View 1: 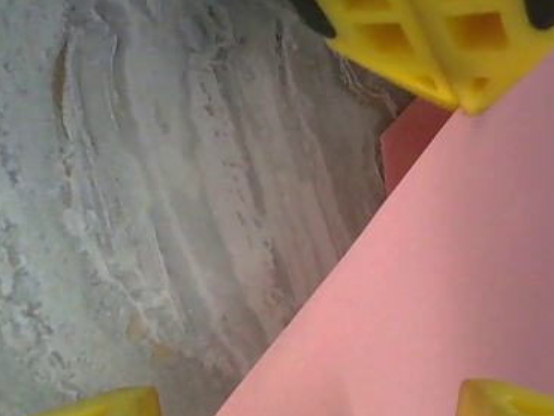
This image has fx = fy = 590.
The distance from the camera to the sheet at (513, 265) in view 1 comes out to 130mm.
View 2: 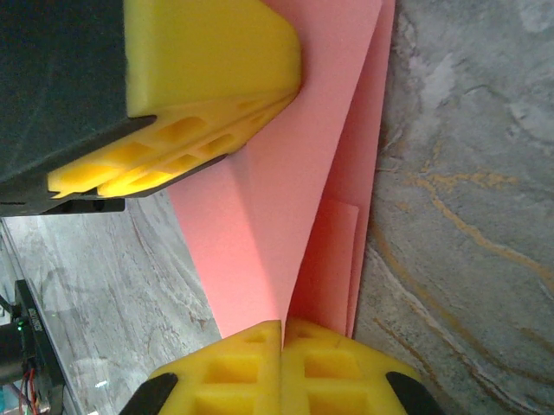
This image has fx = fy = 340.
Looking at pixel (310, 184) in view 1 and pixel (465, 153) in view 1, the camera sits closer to pixel (465, 153) in view 1.
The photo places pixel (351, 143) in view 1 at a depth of 156mm.
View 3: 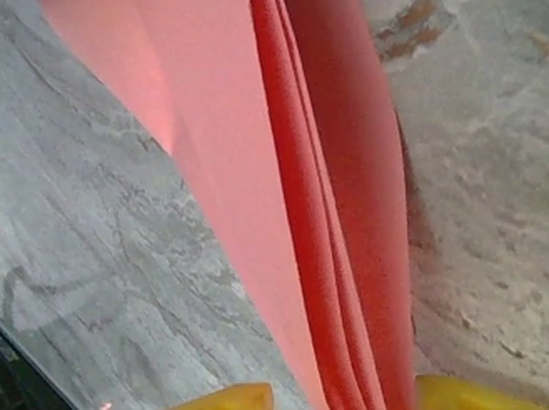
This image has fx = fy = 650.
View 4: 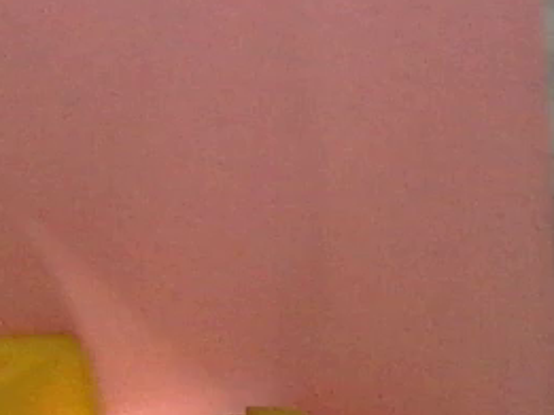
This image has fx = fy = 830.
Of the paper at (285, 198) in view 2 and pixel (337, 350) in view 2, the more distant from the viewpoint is the paper at (285, 198) in view 2.
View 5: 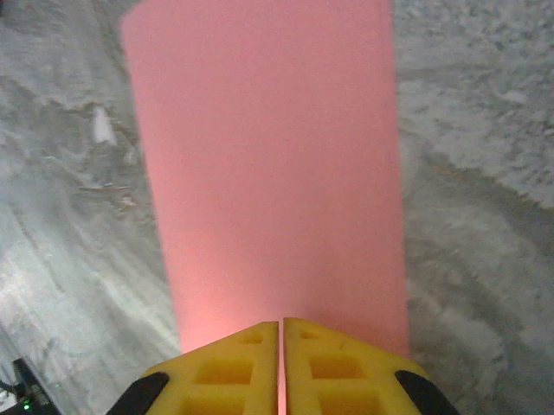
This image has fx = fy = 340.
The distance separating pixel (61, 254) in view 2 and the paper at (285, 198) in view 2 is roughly 272mm.
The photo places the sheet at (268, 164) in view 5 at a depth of 97mm.
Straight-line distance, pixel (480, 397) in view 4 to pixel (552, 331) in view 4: 11mm.
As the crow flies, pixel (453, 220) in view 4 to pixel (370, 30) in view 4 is 20mm.
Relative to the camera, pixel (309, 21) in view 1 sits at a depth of 118mm.
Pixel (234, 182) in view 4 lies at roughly 94mm from the camera.
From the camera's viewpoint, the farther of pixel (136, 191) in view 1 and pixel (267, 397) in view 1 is pixel (136, 191) in view 1.
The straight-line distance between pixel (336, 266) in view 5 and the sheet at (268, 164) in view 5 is 34mm.
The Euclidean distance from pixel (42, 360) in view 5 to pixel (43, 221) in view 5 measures 210mm.
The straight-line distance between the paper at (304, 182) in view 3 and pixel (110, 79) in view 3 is 67mm.
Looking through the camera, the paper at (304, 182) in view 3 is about 96mm away.
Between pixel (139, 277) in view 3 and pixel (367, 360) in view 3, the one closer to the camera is pixel (367, 360) in view 3.
